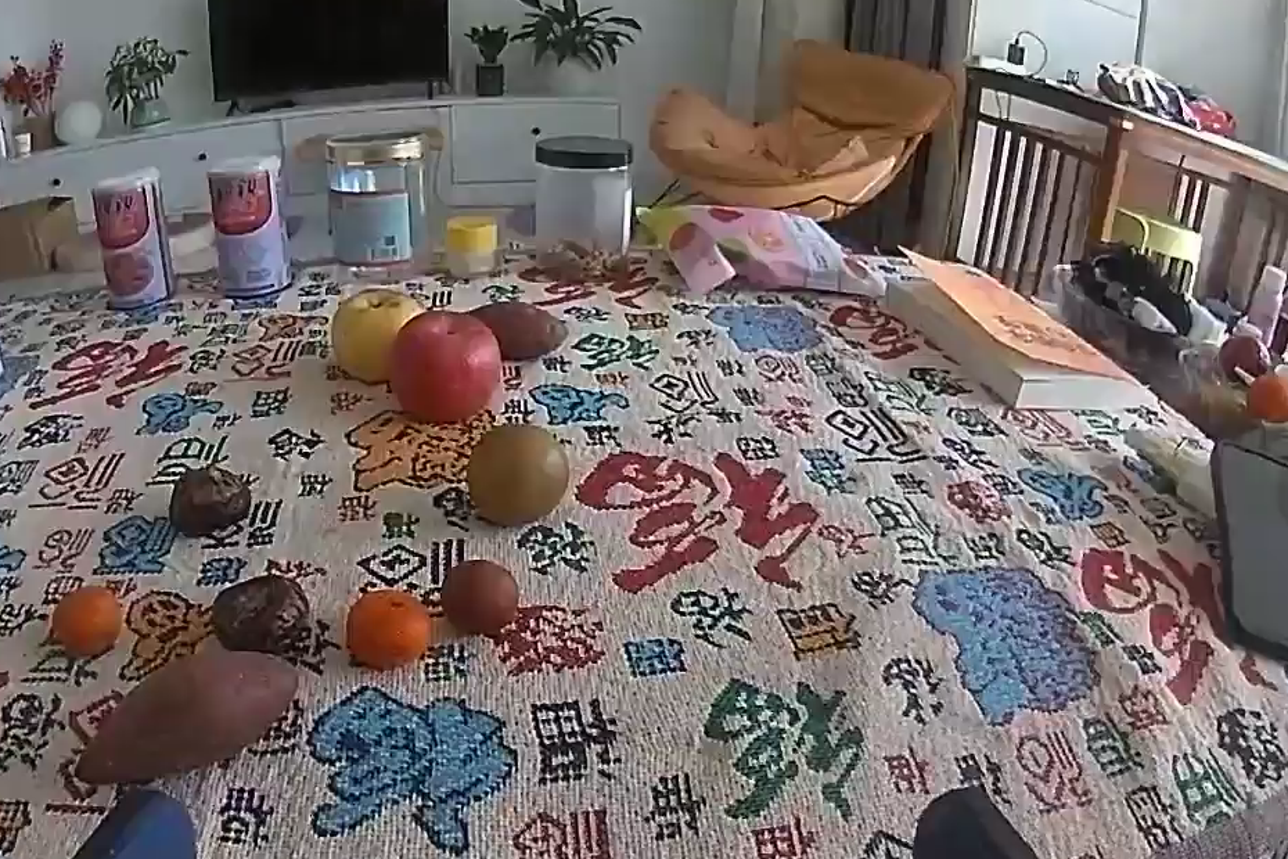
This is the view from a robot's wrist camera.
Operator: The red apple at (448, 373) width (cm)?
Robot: about 6.5cm
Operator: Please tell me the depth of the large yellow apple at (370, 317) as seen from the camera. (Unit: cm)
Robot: about 51.9cm
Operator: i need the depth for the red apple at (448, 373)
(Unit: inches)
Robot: about 18.6in
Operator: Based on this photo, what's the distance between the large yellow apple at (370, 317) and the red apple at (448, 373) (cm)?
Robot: about 8.8cm
